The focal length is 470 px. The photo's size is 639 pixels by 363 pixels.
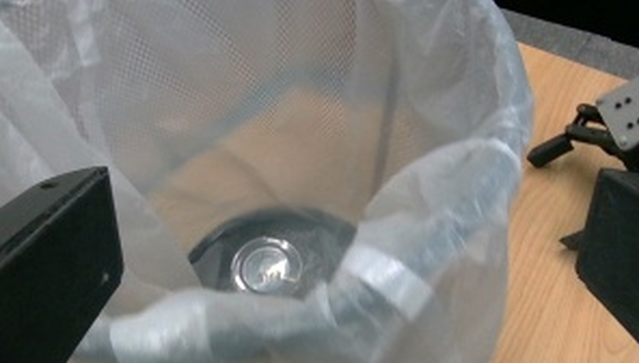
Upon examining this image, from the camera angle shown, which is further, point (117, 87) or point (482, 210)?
point (117, 87)

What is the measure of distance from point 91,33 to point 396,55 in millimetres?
160

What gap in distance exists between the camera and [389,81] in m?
0.276

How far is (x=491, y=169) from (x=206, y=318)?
91 millimetres

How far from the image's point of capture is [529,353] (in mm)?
369

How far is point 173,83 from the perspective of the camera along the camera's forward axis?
0.301 metres

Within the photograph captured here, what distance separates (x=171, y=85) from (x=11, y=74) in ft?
0.337

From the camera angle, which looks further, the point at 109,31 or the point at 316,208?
the point at 316,208

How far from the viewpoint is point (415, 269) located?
0.120m

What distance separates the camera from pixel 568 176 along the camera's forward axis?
47.0 cm

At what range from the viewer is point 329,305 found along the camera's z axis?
115 millimetres

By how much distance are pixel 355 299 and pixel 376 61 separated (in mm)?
187

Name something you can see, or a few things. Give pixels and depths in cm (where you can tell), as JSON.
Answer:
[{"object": "mesh bin", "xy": [219, 126]}, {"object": "shiny round can", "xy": [266, 262], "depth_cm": 41.4}]

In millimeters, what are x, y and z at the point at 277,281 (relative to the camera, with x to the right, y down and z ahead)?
(-36, 86, 402)

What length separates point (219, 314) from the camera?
11.6 cm

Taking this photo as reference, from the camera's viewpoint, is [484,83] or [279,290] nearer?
[484,83]

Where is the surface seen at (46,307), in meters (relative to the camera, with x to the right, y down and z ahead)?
(-0.042, 0.019, 0.071)

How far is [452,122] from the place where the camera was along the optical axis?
0.706 feet
